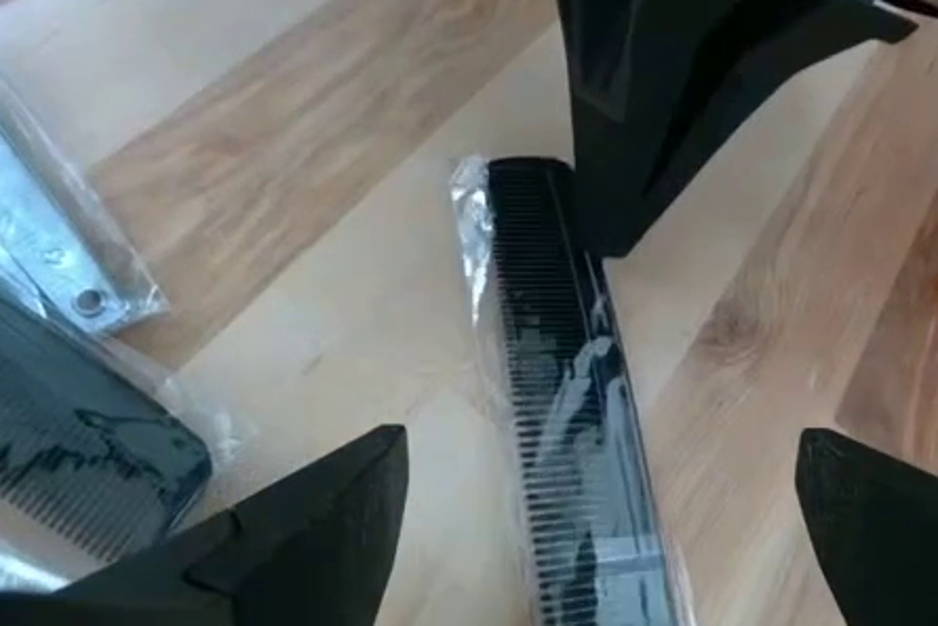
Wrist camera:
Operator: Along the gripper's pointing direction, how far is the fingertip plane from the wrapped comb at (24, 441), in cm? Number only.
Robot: 1.3
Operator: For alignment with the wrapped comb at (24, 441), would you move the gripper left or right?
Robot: left
